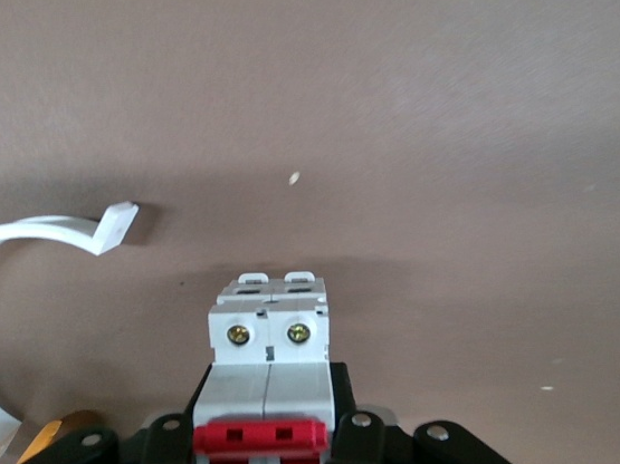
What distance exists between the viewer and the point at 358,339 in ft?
0.674

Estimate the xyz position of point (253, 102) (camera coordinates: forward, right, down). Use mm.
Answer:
(185, -25, -56)

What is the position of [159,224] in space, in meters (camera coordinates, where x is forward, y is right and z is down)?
(0.195, -0.069, -0.003)

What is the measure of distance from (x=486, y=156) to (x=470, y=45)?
4.7cm

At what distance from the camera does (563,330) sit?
0.204 metres

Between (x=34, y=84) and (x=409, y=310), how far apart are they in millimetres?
195

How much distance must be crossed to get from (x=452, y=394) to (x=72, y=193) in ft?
0.664

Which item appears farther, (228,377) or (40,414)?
(40,414)

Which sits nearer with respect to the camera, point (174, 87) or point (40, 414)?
point (174, 87)

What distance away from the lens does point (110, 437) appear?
0.109 metres

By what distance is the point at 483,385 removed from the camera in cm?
20.9

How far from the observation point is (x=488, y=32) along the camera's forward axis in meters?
0.179

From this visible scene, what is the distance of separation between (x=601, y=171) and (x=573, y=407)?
0.115 meters

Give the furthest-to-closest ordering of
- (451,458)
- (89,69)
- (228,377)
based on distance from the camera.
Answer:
(89,69)
(228,377)
(451,458)

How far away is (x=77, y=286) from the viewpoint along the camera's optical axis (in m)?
0.201

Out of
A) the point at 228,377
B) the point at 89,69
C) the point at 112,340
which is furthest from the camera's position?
the point at 112,340

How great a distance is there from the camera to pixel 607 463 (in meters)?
0.216

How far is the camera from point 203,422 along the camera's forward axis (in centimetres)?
11.4

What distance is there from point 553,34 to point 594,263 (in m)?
0.103

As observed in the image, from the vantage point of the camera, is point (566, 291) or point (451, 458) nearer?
point (451, 458)

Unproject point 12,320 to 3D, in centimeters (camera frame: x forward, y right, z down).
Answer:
(20.5, -14.3, 4.3)

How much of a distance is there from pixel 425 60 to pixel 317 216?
0.264 feet

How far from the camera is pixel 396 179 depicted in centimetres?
19.1
